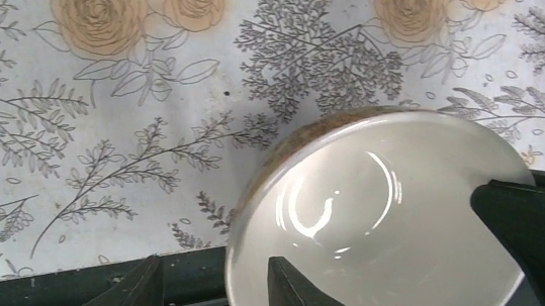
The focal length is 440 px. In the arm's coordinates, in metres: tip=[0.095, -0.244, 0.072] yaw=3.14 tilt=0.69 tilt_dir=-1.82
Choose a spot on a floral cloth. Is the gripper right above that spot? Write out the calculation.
Floral cloth: pixel (48, 104)
Where the gripper would land: (193, 216)
Gap right in the image ≈ -0.063 m
Gap up in the image ≈ 0.053 m
Image right, in the arm's axes = (cos(yaw), sin(yaw)) = (cos(3.14), sin(3.14)) = (-1.000, 0.002)
Image up, in the arm's axes = (-sin(yaw), cos(yaw)) = (-0.002, -1.000)
Move = gap right × image right + gap up × image up = -0.063 × (-1.000, 0.002) + 0.053 × (-0.002, -1.000) = (0.063, -0.053) m
Goal = tip + move = (0.095, -0.244) + (0.063, -0.053) = (0.158, -0.297) m
Length of the move = √(0.063² + (-0.053)²) = 0.082 m
Lined up (within 0.02 m)? 0.082 ≥ 0.02, so no
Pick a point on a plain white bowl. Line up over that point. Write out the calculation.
Plain white bowl: pixel (357, 210)
Where the gripper would land: (193, 216)
Gap right in the image ≈ 0.071 m
Gap up in the image ≈ 0.006 m
Image right, in the arm's axes = (cos(yaw), sin(yaw)) = (cos(3.14), sin(3.14)) = (-1.000, 0.002)
Image up, in the arm's axes = (-sin(yaw), cos(yaw)) = (-0.002, -1.000)
Move = gap right × image right + gap up × image up = 0.071 × (-1.000, 0.002) + 0.006 × (-0.002, -1.000) = (-0.071, -0.006) m
Goal = tip + move = (0.095, -0.244) + (-0.071, -0.006) = (0.024, -0.250) m
Length of the move = √((-0.071)² + (-0.006)²) = 0.071 m
Lined up already (within 0.02 m)? 0.071 ≥ 0.02, so no
